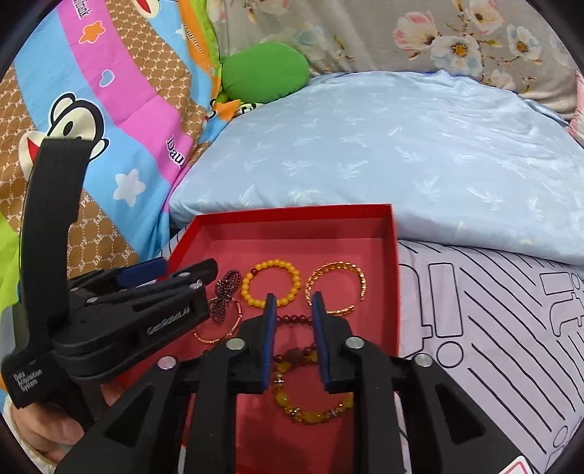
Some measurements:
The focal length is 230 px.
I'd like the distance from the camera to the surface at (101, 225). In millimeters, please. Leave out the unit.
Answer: 253
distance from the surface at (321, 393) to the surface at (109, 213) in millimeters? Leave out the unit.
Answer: 371
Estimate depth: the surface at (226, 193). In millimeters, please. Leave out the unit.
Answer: 317
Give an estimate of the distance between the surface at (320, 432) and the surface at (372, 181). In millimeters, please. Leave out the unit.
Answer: 263
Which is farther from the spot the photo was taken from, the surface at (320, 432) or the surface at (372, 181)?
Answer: surface at (372, 181)
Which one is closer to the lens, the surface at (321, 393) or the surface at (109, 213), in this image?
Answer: surface at (321, 393)
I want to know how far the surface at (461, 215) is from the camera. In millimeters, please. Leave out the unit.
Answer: 187
